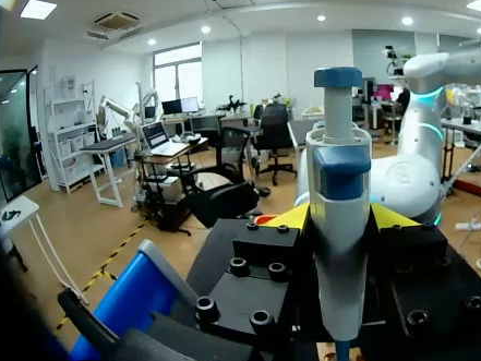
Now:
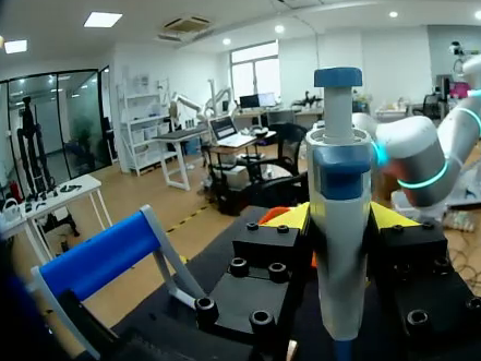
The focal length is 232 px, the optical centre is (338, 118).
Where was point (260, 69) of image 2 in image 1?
[182, 72]
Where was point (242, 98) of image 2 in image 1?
[164, 104]
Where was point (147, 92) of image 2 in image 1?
[73, 96]
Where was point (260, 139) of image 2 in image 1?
[192, 146]
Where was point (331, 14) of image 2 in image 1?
[259, 16]
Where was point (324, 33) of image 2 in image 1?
[249, 35]
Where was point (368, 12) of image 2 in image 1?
[296, 15]
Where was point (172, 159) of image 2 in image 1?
[99, 173]
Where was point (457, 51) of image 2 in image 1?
[390, 55]
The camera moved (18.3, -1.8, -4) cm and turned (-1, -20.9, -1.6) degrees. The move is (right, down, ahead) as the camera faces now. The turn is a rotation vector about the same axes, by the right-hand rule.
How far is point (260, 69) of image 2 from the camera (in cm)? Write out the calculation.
Same point in image 1: (182, 72)
Lens distortion: too large to triangulate
Depth by eye ≈ 572.2 cm
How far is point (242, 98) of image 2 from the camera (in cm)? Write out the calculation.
Same point in image 1: (164, 104)
Lens distortion: too large to triangulate
Depth by eye ≈ 585.4 cm
